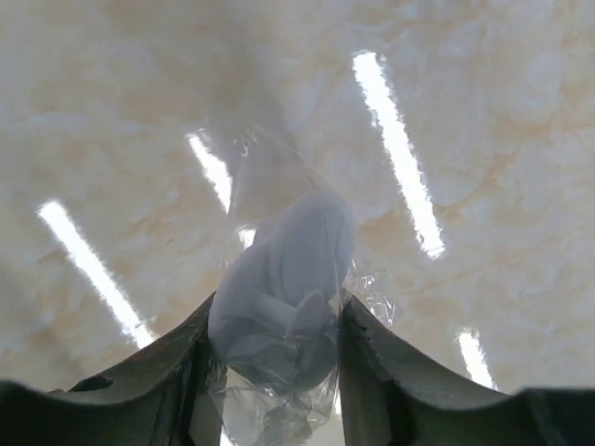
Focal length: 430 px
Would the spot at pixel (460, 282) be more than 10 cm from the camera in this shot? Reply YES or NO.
YES.
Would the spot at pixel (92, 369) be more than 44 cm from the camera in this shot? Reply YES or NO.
NO.
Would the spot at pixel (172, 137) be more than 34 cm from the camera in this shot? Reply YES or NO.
NO.
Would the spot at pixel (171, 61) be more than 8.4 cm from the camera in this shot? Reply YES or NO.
YES.
